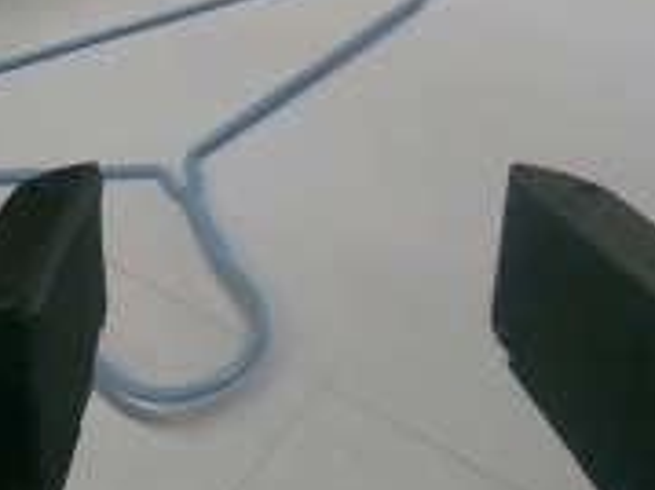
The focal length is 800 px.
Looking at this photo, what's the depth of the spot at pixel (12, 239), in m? 0.083 meters.
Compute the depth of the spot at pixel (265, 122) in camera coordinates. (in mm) 290 millimeters.
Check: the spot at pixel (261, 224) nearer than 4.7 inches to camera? No.
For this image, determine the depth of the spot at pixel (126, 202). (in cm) 26.5 centimeters.
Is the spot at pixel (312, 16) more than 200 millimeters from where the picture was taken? Yes.
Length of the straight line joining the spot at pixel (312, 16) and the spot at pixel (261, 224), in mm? 124 millimeters.
